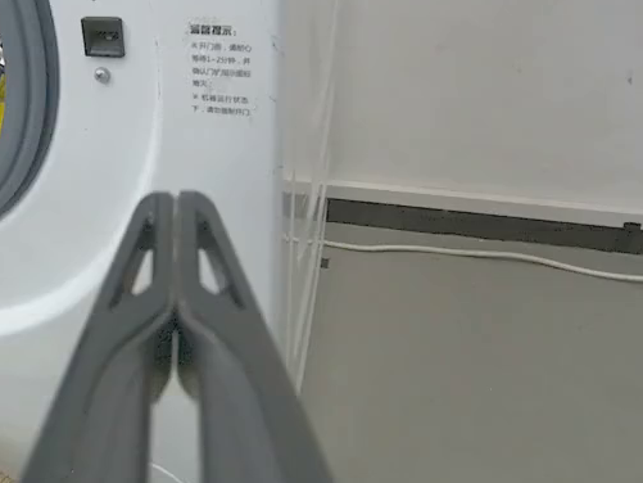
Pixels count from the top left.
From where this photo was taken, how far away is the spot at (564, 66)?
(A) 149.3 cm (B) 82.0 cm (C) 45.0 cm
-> B
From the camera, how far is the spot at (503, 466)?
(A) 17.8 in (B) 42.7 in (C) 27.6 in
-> C
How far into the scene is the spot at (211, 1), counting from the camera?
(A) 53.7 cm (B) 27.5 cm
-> B
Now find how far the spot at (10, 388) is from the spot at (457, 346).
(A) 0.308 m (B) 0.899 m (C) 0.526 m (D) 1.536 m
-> C
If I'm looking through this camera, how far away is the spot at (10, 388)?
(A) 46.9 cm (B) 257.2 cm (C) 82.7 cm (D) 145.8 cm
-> A
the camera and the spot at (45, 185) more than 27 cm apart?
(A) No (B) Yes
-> B
